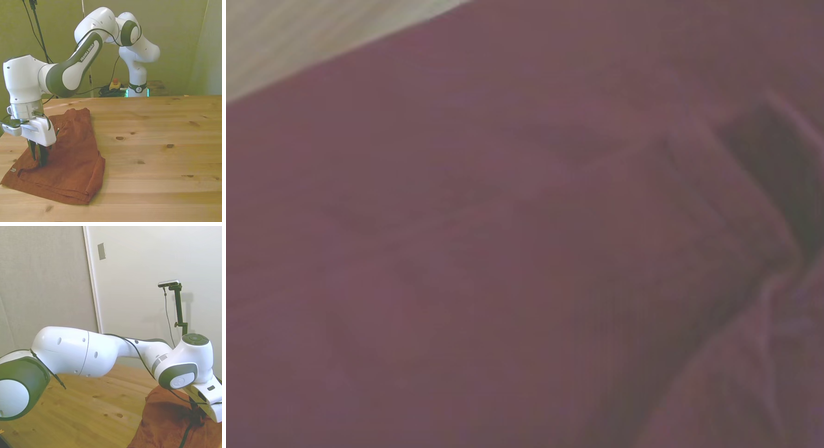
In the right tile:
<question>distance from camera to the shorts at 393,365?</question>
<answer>Approximately 177 millimeters.</answer>
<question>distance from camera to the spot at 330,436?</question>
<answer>Approximately 175 millimeters.</answer>
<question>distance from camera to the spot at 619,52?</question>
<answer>Approximately 188 millimeters.</answer>
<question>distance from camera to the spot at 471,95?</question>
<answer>Approximately 188 millimeters.</answer>
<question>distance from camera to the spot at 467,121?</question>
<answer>Approximately 187 millimeters.</answer>
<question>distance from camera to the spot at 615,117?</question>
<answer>Approximately 186 millimeters.</answer>
